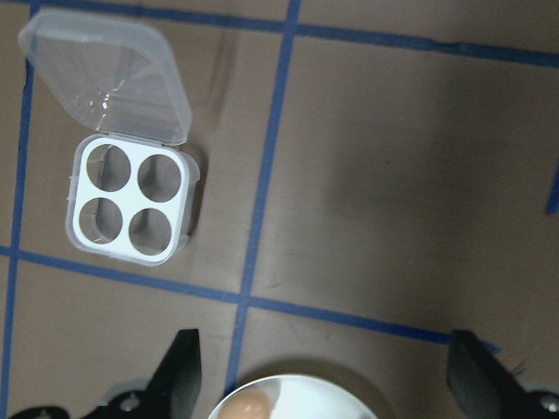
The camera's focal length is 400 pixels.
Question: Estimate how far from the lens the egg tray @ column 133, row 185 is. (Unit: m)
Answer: 0.344 m

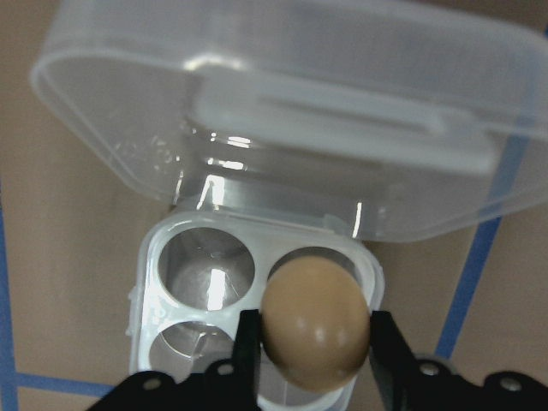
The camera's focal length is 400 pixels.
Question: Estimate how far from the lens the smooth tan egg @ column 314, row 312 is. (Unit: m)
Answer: 0.137 m

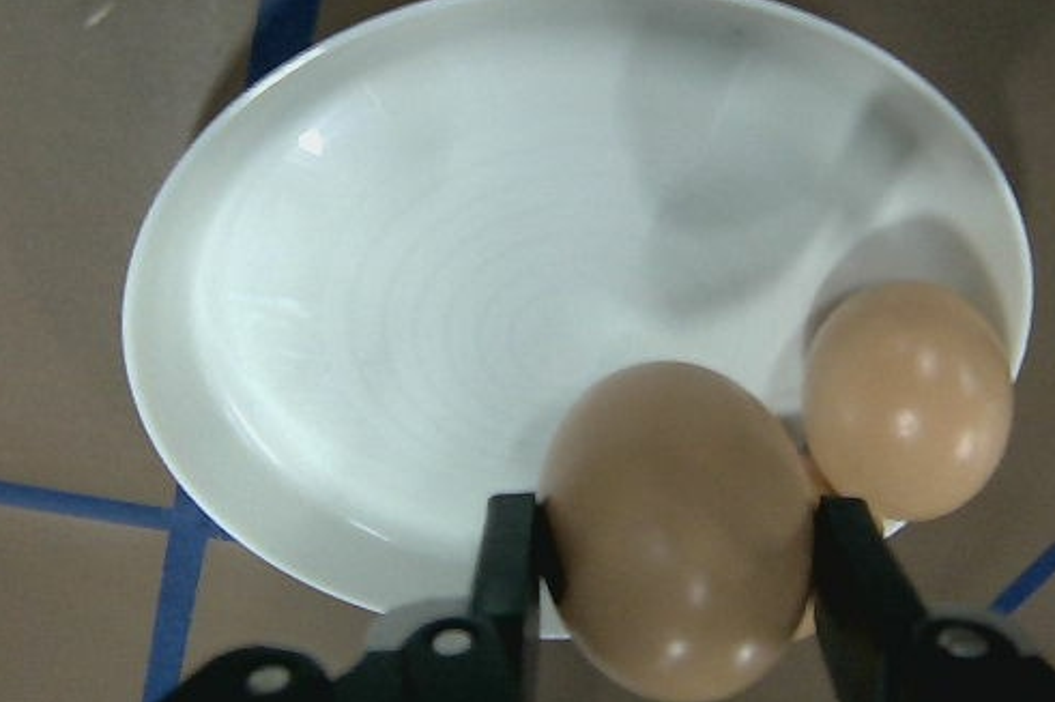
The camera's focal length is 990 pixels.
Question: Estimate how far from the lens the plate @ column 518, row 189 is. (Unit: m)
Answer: 0.196 m

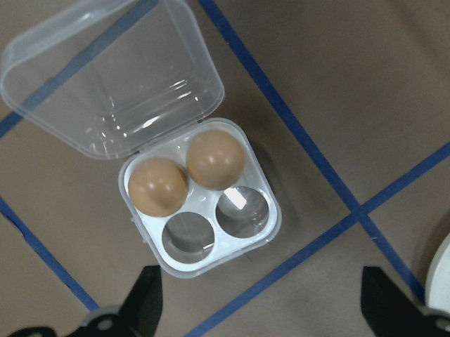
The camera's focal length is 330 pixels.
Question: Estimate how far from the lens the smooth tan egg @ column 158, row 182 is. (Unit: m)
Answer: 0.214 m

